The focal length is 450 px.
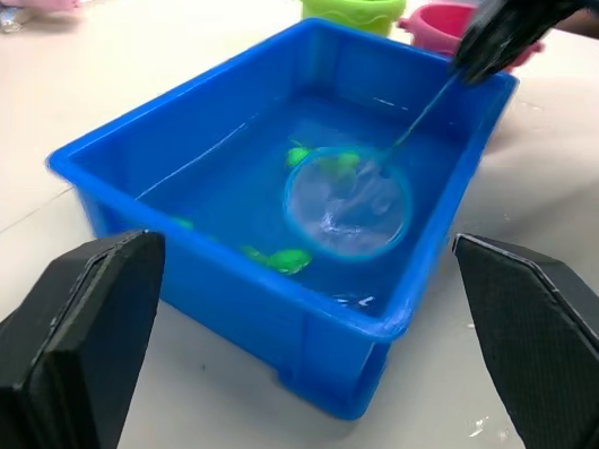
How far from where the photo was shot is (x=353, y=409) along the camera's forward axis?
0.672 ft

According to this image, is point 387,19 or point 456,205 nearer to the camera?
point 456,205

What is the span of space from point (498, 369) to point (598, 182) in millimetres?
397

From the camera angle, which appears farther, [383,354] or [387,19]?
[387,19]

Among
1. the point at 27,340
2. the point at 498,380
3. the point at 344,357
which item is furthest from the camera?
the point at 344,357

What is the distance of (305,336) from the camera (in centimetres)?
18.7

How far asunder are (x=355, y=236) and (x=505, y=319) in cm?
19.8

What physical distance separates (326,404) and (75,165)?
0.543ft

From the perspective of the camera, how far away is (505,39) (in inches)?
10.74

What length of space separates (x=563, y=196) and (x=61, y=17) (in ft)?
2.045

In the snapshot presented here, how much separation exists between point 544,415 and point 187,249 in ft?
0.463

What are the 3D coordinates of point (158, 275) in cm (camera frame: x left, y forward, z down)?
(3.0, 9.5, 1.1)

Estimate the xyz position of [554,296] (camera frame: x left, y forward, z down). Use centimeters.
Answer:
(-3.8, 6.7, 1.1)

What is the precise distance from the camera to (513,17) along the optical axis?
26.9cm

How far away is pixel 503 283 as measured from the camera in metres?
0.080

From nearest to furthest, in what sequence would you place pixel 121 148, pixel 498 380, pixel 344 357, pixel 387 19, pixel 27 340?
1. pixel 27 340
2. pixel 498 380
3. pixel 344 357
4. pixel 121 148
5. pixel 387 19

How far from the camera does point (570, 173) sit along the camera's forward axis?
0.405 meters

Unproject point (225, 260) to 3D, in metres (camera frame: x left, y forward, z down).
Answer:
(0.029, 0.174, 0.014)

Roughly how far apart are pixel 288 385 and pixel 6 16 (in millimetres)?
567

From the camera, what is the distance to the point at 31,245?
281 millimetres

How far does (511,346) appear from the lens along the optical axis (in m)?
0.078

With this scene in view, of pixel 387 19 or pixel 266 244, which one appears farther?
pixel 387 19

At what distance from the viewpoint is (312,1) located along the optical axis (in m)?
0.434
